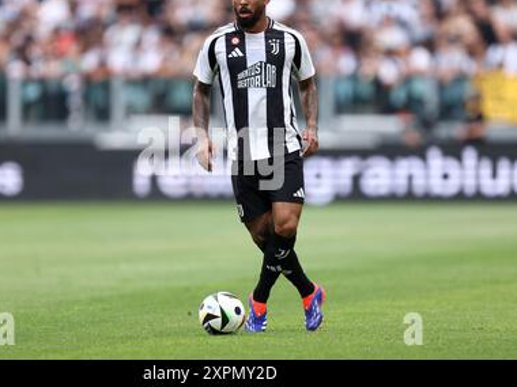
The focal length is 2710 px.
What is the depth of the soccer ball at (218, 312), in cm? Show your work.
Edges: (197, 313), (245, 312)
Real size ≈ 34.1 cm
Apparent size = √((245 - 197)² + (313 - 312)²) = 48 px
Distance from the camera = focal length · real size / apparent size = 2710 · 34.1 / 48 = 1925.2 cm
